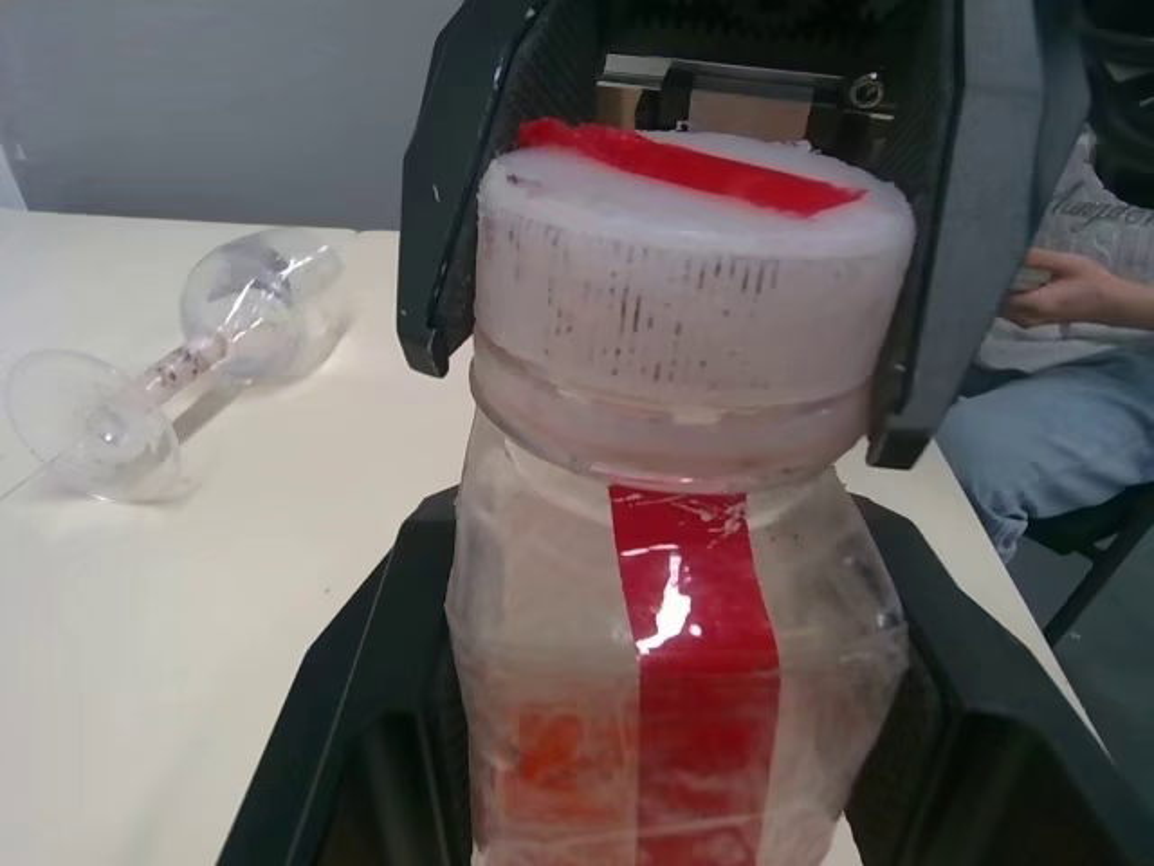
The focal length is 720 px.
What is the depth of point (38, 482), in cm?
28.8
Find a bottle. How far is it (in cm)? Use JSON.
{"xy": [635, 513], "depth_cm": 6.1}
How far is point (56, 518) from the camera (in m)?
0.270
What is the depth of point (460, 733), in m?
0.062
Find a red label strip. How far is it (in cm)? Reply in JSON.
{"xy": [698, 621], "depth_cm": 5.6}
